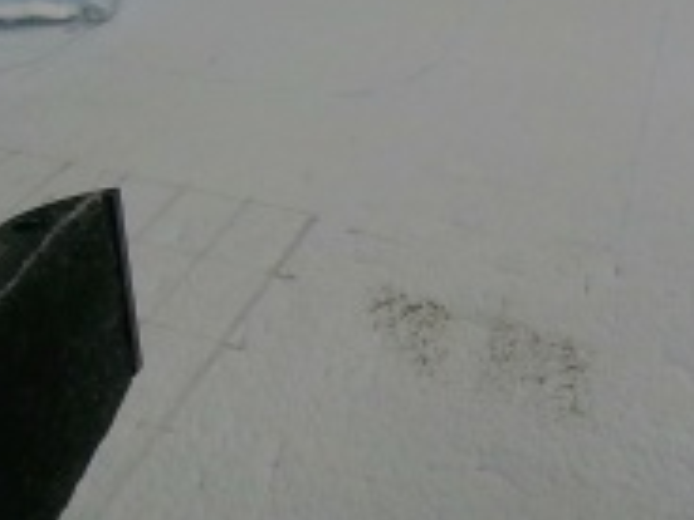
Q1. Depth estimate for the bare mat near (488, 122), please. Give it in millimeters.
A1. 242

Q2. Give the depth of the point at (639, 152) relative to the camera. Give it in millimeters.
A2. 224

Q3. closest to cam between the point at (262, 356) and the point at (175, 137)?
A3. point at (262, 356)

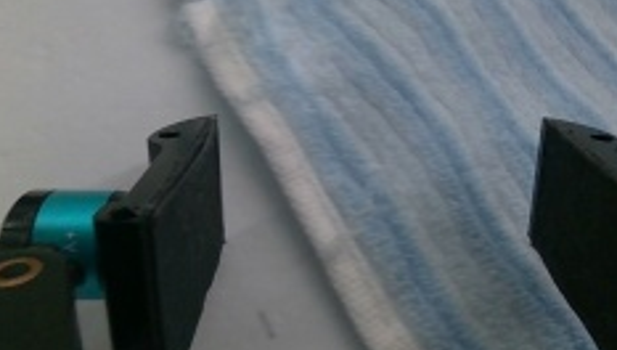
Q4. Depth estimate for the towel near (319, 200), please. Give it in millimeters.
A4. 116

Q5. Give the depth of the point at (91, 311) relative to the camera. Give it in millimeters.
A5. 87

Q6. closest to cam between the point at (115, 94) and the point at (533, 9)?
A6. point at (115, 94)

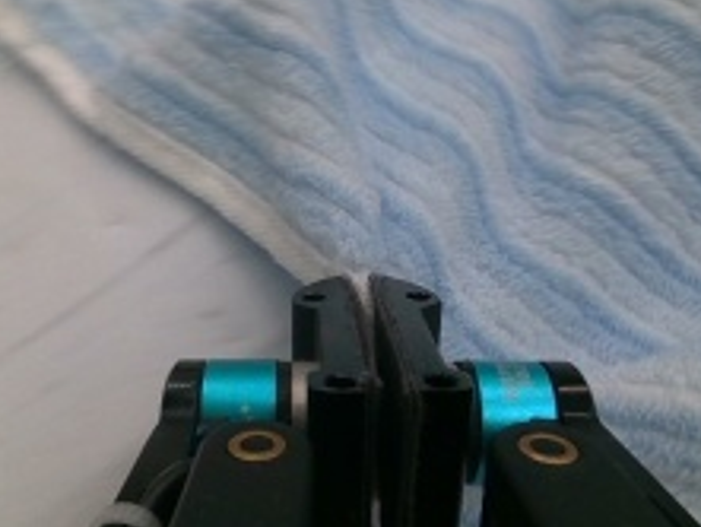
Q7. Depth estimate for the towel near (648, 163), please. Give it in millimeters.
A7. 145

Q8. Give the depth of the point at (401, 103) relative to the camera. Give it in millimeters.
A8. 153

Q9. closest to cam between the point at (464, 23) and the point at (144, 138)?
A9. point at (144, 138)

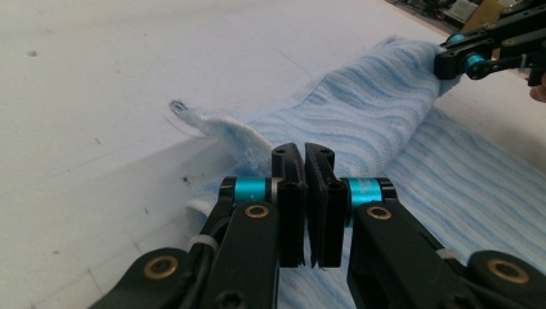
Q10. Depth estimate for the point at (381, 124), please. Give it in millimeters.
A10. 209

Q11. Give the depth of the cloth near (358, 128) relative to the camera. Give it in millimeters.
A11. 204

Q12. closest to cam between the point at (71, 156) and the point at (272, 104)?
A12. point at (71, 156)

